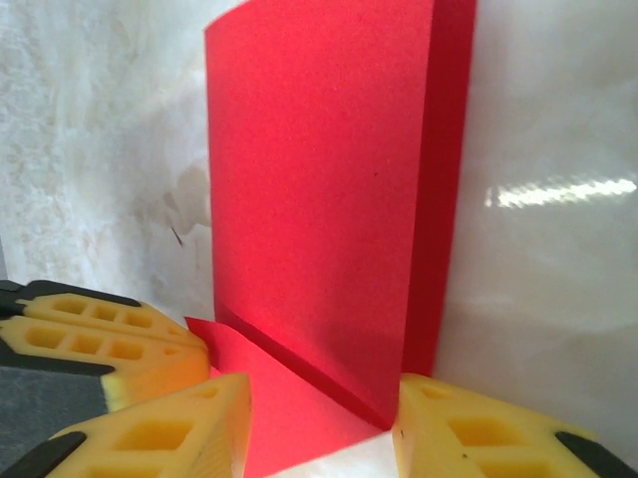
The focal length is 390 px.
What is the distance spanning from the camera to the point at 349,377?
0.104 metres

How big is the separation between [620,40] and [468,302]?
5.4cm

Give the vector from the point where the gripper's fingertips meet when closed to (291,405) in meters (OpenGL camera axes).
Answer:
(-0.009, -0.016, -0.030)

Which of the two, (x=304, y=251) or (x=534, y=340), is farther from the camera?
(x=304, y=251)

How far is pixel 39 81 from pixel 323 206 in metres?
0.294

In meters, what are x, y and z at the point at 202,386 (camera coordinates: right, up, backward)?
(-0.024, -0.030, -0.082)

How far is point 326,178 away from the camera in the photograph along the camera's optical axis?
101 millimetres

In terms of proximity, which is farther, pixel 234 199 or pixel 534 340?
pixel 234 199

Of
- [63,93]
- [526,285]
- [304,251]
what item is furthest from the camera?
[63,93]

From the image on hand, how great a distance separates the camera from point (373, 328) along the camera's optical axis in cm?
9.6

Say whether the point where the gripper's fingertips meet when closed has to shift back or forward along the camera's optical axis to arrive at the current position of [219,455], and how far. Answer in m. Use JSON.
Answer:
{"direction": "back", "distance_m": 0.025}

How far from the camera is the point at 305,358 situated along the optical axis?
116 millimetres

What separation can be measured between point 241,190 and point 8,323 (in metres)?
0.081

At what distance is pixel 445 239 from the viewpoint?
8.7 cm

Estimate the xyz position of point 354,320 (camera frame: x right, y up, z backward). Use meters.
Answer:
(0.009, -0.020, -0.100)

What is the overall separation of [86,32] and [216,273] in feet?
0.535

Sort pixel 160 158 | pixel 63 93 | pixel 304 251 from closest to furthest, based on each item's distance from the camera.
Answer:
pixel 304 251, pixel 160 158, pixel 63 93

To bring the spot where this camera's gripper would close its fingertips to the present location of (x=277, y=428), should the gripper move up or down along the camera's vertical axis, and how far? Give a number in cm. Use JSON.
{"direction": "down", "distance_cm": 2.7}

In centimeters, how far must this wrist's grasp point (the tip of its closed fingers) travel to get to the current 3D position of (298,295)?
3.0

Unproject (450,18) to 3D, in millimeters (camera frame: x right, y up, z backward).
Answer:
(26, 44, -76)

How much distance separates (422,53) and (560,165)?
34mm

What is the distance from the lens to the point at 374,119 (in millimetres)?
88

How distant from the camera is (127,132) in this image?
0.194 m

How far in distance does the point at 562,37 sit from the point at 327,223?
62mm

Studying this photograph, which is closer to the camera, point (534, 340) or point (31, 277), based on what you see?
point (534, 340)

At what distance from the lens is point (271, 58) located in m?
0.111

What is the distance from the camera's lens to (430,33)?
76 mm
